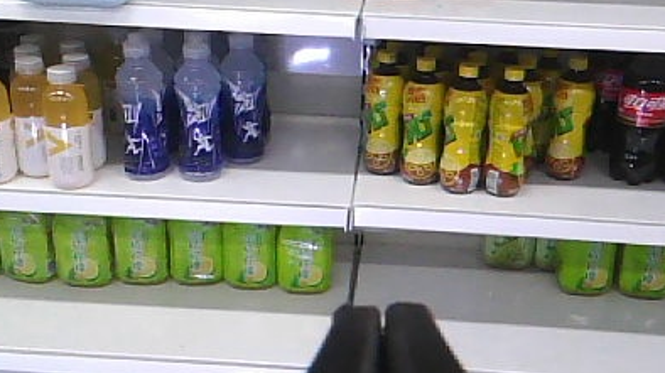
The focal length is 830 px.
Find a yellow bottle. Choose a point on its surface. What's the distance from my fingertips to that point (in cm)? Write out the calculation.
Where the fingertips would meet: pixel (376, 366), depth ≈ 12.0 cm
Yellow bottle: pixel (27, 81), depth ≈ 126.8 cm
Ahead = object depth - fingertip depth = 126.8 - 12.0 = 114.8 cm
Right of the fingertips ≈ -52.4 cm
Down from the fingertips ≈ -14.6 cm
Total distance = sqrt(ahead^2 + right^2 + down^2) = sqrt(114.8^2 + (-52.4)^2 + (-14.6)^2) = 127.0 cm
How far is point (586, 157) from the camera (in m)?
1.262
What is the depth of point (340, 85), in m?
1.456
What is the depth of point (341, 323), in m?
0.116
